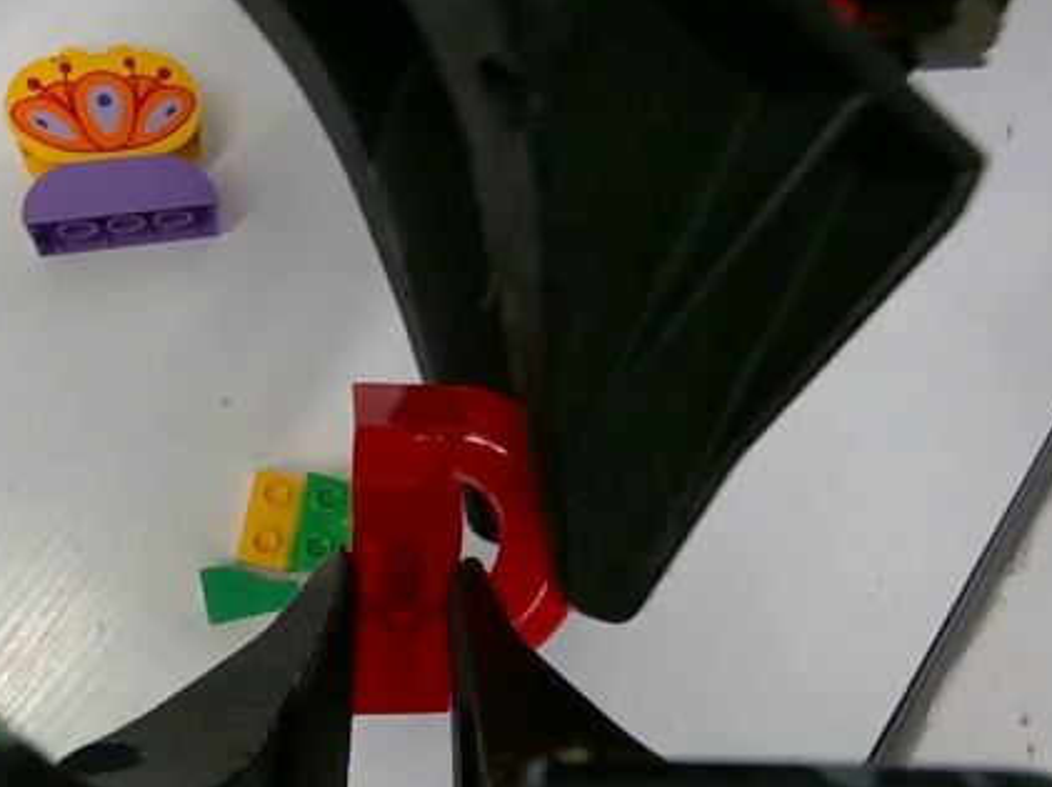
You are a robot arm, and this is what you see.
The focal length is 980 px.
Filling the blank in 'the purple brick @ x=121, y=206 is to the ___ of the yellow-green brick @ x=293, y=518', which word makes it false, right or left?
(A) left
(B) right

(B)

If this photo were rotated 90 degrees clockwise, would the yellow-green brick @ x=293, y=518 be below or above the purple brick @ x=121, y=206?
(A) above
(B) below

(B)

After turning the picture upside down, would the yellow-green brick @ x=293, y=518 end up nearer the top edge than the purple brick @ x=121, y=206?
(A) no
(B) yes

(B)

